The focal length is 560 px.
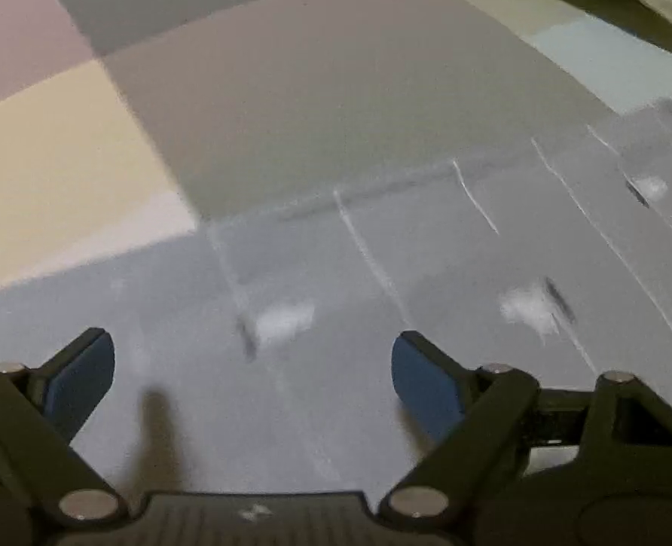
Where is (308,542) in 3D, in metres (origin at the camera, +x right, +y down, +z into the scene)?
(-0.002, 0.031, 0.060)

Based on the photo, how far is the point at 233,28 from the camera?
0.980 ft

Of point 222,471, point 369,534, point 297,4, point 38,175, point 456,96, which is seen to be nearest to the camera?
point 369,534

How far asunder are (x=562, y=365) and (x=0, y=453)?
0.181 m

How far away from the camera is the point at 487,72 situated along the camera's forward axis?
28.6 cm

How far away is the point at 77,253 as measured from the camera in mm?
208

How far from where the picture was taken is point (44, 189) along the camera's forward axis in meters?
0.225

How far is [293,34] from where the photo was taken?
0.977 ft

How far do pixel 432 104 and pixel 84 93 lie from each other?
0.182 m

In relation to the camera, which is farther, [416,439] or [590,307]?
[590,307]

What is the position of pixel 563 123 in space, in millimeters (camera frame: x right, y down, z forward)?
(120, -73, 266)

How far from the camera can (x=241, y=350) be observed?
0.626ft

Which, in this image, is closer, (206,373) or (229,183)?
(206,373)

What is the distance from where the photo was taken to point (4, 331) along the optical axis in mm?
185

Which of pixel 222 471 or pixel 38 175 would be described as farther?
pixel 38 175

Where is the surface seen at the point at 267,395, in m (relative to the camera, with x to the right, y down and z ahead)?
(-0.022, 0.041, 0.182)

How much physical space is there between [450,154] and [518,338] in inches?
3.69

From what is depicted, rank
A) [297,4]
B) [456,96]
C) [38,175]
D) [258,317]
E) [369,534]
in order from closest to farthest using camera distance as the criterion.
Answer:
1. [369,534]
2. [258,317]
3. [38,175]
4. [456,96]
5. [297,4]

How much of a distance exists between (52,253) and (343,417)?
5.19 inches

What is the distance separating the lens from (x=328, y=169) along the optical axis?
24.0 centimetres

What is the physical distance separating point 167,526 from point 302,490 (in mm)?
112

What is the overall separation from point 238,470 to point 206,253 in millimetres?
86

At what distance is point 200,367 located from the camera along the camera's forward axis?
0.186 metres
